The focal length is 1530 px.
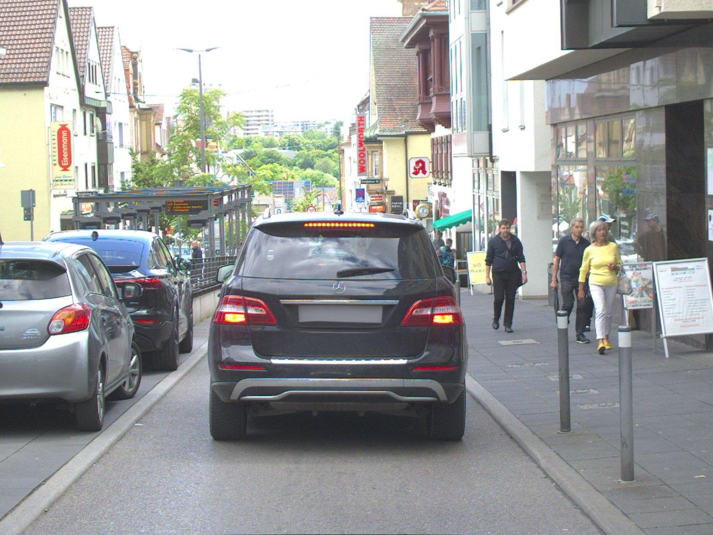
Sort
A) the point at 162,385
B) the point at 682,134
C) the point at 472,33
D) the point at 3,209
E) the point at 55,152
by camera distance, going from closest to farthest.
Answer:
the point at 162,385, the point at 682,134, the point at 472,33, the point at 3,209, the point at 55,152

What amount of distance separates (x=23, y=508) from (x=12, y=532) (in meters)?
0.64

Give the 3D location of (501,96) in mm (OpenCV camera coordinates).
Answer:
(3721, -4351, 39124)

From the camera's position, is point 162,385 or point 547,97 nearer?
point 162,385

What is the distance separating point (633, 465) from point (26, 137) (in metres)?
60.0

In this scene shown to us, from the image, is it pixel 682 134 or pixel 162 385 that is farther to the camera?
pixel 682 134

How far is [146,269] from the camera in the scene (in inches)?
664

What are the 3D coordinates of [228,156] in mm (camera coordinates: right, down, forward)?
(-4419, -3803, 52787)

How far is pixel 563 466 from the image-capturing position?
1020 cm

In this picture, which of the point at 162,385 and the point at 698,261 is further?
the point at 698,261

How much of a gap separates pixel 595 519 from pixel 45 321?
4.87 m

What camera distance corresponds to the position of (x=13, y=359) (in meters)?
11.4

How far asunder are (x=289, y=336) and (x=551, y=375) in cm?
659

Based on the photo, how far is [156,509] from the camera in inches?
341

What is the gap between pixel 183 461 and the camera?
10.6 metres

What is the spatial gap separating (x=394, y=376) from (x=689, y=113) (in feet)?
34.5

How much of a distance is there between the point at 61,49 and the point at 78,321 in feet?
191

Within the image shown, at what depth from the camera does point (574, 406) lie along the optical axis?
45.2ft

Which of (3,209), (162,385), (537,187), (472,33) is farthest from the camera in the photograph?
(3,209)

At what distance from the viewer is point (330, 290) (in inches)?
418

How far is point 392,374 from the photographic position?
10491 mm

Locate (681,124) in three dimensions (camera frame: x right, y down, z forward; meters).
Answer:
(4.22, -1.85, 19.90)

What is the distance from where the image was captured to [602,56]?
73.3ft
